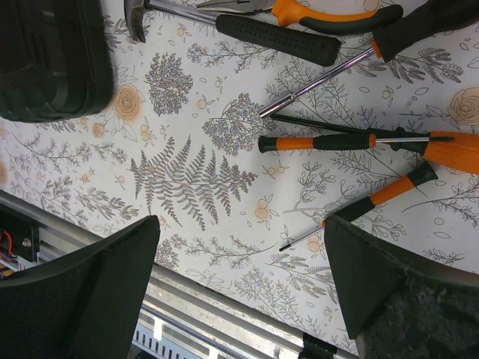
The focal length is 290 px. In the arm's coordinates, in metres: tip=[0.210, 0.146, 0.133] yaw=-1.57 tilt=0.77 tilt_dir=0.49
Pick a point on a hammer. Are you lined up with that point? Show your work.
Hammer: at (318, 48)
Going straight down, the gripper lands at: (300, 176)
Error right in the picture ≈ 0.013 m
Error up in the picture ≈ 0.103 m
Picture right, in the arm's axes = (cos(yaw), sin(yaw)) = (cos(-1.57), sin(-1.57)) = (0.001, -1.000)
Picture up, in the arm's axes = (-sin(yaw), cos(yaw)) = (1.000, 0.001)
Move = error right × picture right + error up × picture up = 0.013 × (0.001, -1.000) + 0.103 × (1.000, 0.001) = (0.103, -0.013) m
Target = tip + move = (0.210, 0.146) + (0.103, -0.013) = (0.313, 0.133) m
Distance to move = √(0.103² + (-0.013)²) = 0.104 m
Lined up (within 0.02 m)? 0.104 ≥ 0.02, so no
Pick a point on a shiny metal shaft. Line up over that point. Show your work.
Shiny metal shaft: at (285, 101)
Going straight down, the gripper lands at: (300, 176)
Error right in the picture ≈ -0.013 m
Error up in the picture ≈ 0.065 m
Picture right, in the arm's axes = (cos(yaw), sin(yaw)) = (cos(-1.57), sin(-1.57)) = (0.001, -1.000)
Picture up, in the arm's axes = (-sin(yaw), cos(yaw)) = (1.000, 0.001)
Move = error right × picture right + error up × picture up = -0.013 × (0.001, -1.000) + 0.065 × (1.000, 0.001) = (0.065, 0.013) m
Target = tip + move = (0.210, 0.146) + (0.065, 0.013) = (0.275, 0.159) m
Distance to move = √(0.065² + 0.013²) = 0.066 m
Lined up before moving (within 0.02 m)? 0.066 ≥ 0.02, so no
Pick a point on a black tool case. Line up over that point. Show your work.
Black tool case: at (55, 65)
Going straight down, the gripper lands at: (300, 176)
Error right in the picture ≈ -0.219 m
Error up in the picture ≈ 0.100 m
Picture right, in the arm's axes = (cos(yaw), sin(yaw)) = (cos(-1.57), sin(-1.57)) = (0.001, -1.000)
Picture up, in the arm's axes = (-sin(yaw), cos(yaw)) = (1.000, 0.001)
Move = error right × picture right + error up × picture up = -0.219 × (0.001, -1.000) + 0.100 × (1.000, 0.001) = (0.100, 0.219) m
Target = tip + move = (0.210, 0.146) + (0.100, 0.219) = (0.310, 0.365) m
Distance to move = √(0.100² + 0.219²) = 0.241 m
Lined up before moving (within 0.02 m)? 0.241 ≥ 0.02, so no
